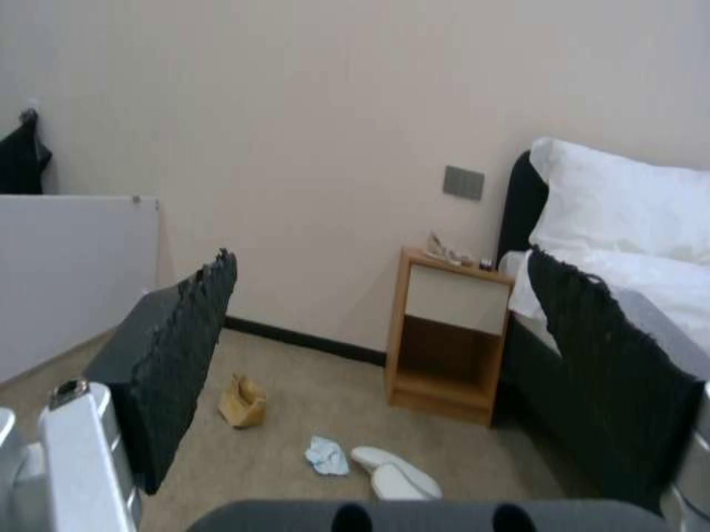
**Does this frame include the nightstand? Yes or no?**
Yes

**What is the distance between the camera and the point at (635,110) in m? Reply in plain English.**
Somewhere near 1.49 m.

